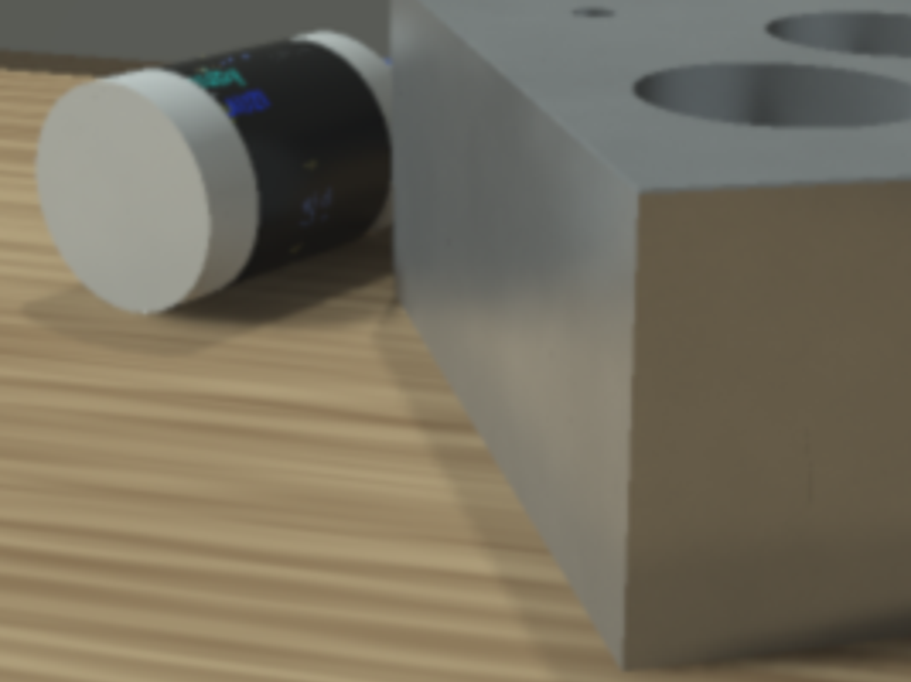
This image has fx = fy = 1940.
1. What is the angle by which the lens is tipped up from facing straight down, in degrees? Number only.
71
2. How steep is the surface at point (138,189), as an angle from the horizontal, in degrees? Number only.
90
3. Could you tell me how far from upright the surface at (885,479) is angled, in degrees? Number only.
0
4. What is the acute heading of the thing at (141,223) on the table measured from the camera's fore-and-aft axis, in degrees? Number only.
36
